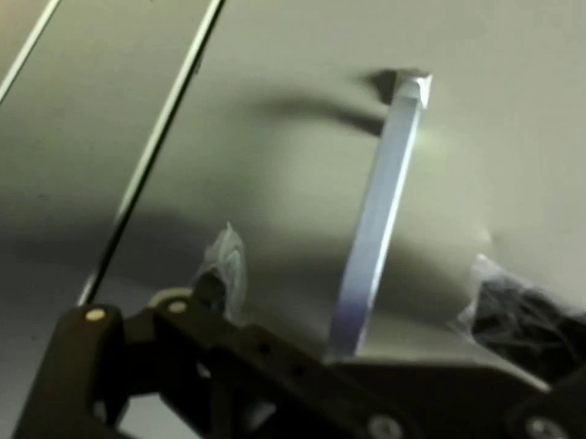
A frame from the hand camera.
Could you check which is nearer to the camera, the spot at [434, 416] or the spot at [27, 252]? spot at [434, 416]
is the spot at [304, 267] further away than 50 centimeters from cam no
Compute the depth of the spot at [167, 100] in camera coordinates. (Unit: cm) 22.6
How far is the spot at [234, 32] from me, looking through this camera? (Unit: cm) 24.0
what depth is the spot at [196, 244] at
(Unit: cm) 20.3
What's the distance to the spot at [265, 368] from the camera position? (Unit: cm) 8.3
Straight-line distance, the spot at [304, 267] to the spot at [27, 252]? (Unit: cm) 12.8
